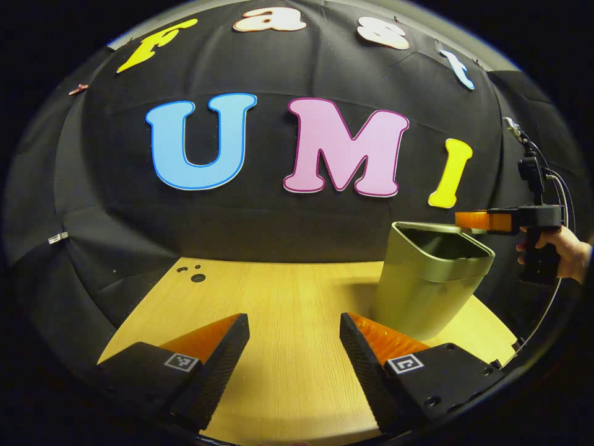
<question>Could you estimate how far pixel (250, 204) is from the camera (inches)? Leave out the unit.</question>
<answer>21.9</answer>
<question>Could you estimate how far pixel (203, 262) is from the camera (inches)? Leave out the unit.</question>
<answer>26.7</answer>
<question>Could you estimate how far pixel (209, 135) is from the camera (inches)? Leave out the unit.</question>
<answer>17.5</answer>
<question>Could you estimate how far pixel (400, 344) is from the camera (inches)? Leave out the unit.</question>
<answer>3.3</answer>
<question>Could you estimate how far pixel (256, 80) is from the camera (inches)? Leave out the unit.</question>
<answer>15.5</answer>
